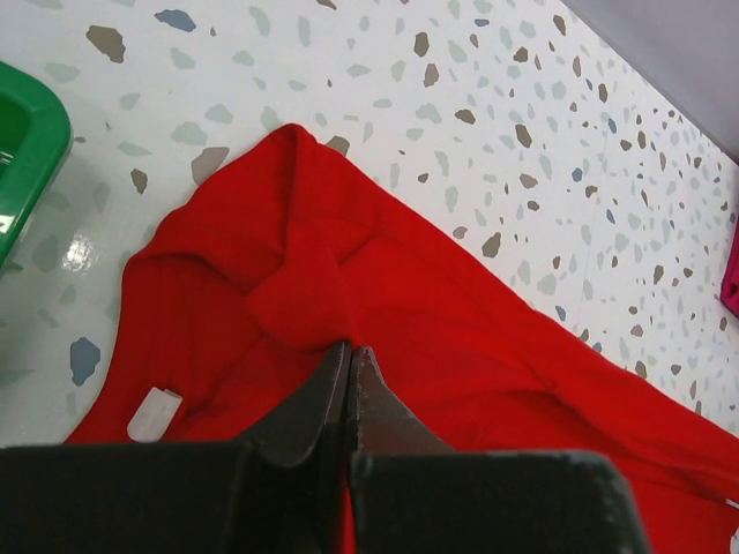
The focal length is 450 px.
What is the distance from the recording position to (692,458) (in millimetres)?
388

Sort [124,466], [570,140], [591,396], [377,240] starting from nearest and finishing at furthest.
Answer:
1. [124,466]
2. [377,240]
3. [591,396]
4. [570,140]

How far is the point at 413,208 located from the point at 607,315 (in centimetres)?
22.5

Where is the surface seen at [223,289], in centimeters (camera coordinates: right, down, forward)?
(-8.1, 0.4, 23.8)

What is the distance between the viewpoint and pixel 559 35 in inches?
15.94

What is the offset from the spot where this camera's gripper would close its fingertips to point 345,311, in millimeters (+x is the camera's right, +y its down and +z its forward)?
(-4, -13, 29)

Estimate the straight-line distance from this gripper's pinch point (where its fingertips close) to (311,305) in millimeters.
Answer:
37

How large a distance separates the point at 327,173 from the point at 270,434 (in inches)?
8.18

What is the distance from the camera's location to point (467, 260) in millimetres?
305

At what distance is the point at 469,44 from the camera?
348 mm

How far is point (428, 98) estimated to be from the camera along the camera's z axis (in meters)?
0.324

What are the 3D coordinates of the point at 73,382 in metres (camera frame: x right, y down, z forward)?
(-0.141, 0.047, 0.206)

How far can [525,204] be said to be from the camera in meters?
0.365

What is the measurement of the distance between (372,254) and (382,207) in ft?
0.102

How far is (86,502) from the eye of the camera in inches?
1.22

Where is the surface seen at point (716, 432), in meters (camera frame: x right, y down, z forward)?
(0.305, 0.136, 0.400)

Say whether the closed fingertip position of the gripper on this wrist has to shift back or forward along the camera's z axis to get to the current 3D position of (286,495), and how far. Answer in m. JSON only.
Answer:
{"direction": "back", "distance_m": 0.102}

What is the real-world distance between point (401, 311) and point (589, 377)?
0.179 m

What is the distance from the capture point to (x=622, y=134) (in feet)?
1.452

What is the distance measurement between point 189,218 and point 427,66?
0.207 meters

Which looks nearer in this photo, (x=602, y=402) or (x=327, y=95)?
(x=327, y=95)

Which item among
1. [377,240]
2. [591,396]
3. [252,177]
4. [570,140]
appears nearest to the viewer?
[252,177]

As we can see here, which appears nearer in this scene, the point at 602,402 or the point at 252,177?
the point at 252,177

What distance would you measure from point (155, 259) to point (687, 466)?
0.448 metres

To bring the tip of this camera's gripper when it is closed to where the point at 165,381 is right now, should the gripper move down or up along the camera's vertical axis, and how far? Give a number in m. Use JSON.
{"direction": "down", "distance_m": 0.025}

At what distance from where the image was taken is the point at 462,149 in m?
0.336

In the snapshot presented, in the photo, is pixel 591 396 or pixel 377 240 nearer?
pixel 377 240
